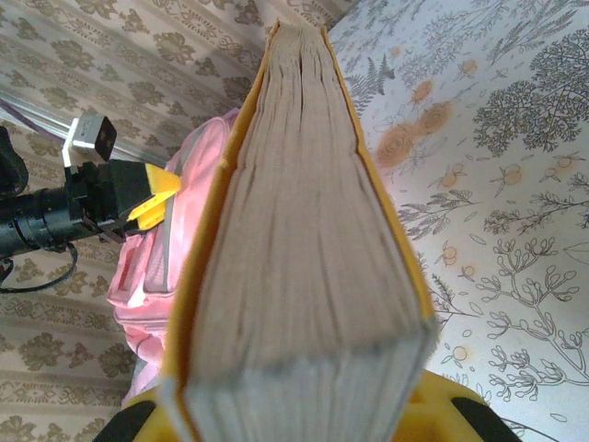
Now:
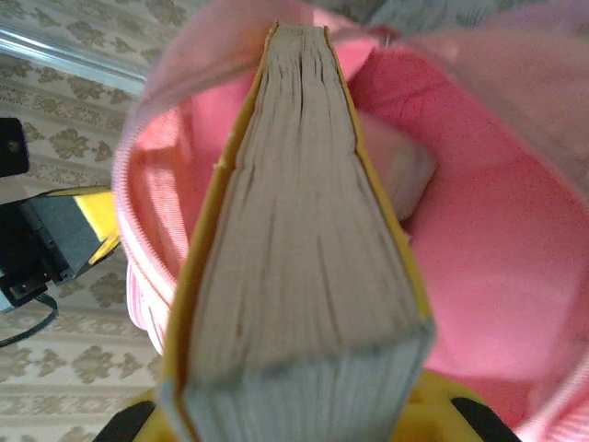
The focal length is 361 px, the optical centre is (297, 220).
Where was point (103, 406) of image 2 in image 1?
out of view
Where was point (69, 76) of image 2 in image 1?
out of view
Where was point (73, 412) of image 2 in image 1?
out of view
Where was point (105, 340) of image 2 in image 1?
out of view
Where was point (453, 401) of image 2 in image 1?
on the gripper
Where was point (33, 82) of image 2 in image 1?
out of view
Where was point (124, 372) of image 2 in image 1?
out of view
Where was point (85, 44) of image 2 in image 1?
out of view
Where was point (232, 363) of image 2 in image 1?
on the gripper
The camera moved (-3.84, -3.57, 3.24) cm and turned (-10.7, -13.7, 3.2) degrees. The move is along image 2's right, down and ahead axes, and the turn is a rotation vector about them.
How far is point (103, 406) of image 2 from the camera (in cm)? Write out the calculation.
Match in image 1: out of view, so can't triangulate
Depth by eye ≈ 67.2 cm
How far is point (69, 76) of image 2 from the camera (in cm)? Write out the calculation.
Match in image 1: out of view, so can't triangulate
Depth by eye ≈ 76.1 cm
